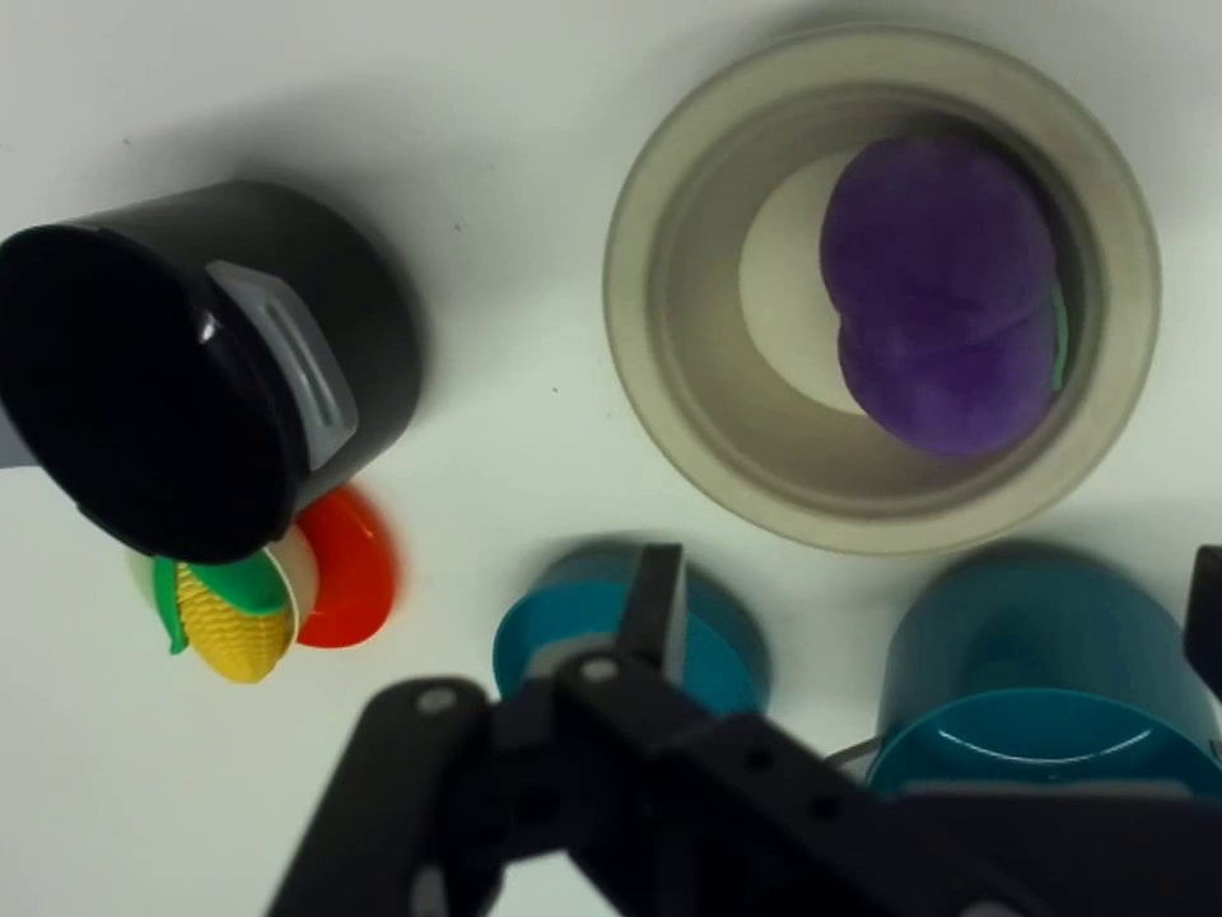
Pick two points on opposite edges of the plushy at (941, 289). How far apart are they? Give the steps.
Actual size ≈ 8.4 cm
Edge pixels: (922, 135), (963, 457)
Size in the image = √((963 - 922)² + (457 - 135)²) = 325 px
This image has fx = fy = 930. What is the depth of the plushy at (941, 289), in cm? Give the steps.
Depth = focal length · actual size / size in the image = 930 · 8.4 / 325 = 24.0 cm
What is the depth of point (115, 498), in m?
0.313
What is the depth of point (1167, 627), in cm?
30.2
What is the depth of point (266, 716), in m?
0.484
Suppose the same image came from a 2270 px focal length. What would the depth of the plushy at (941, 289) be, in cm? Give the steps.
Depth = focal length · actual size / size in the image = 2270 · 8.4 / 325 = 58.7 cm
